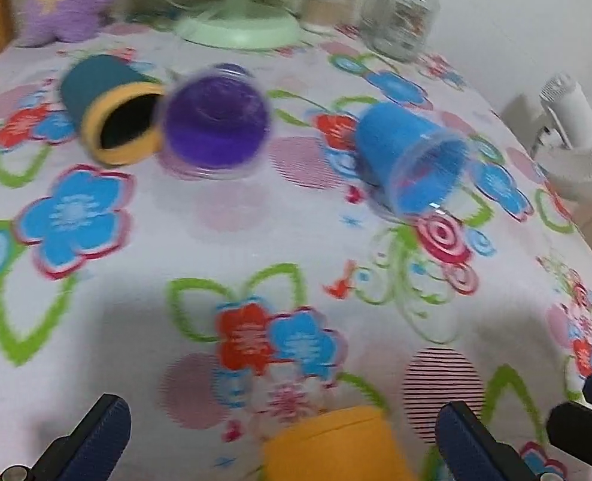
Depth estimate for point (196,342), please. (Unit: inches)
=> It's 7.0 in away.
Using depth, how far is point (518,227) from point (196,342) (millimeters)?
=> Approximately 296 mm.
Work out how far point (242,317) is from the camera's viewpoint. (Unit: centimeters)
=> Maybe 19.2 cm.
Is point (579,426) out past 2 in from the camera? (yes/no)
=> yes
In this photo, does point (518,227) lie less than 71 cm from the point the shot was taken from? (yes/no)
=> yes
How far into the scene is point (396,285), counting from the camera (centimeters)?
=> I'd say 22.7 cm.
